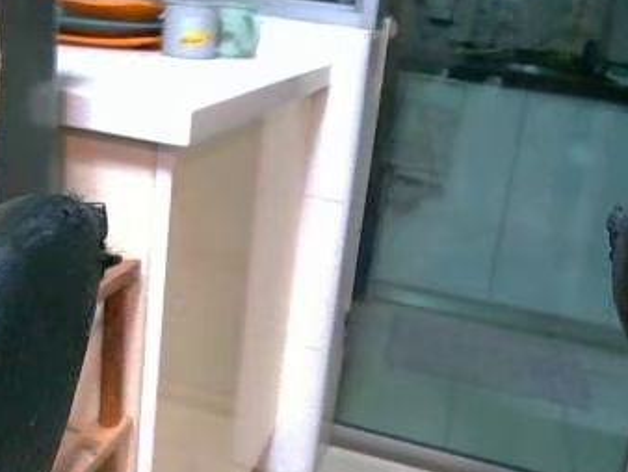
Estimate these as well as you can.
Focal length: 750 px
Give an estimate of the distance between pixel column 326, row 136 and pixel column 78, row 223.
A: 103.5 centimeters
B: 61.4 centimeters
A

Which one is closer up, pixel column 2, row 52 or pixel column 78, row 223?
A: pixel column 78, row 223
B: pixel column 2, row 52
A

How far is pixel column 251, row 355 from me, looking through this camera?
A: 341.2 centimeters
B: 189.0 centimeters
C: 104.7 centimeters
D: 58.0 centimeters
C

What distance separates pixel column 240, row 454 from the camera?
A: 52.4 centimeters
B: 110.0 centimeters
B

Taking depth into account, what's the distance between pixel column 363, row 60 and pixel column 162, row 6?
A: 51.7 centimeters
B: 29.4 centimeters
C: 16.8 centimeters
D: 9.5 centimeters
B

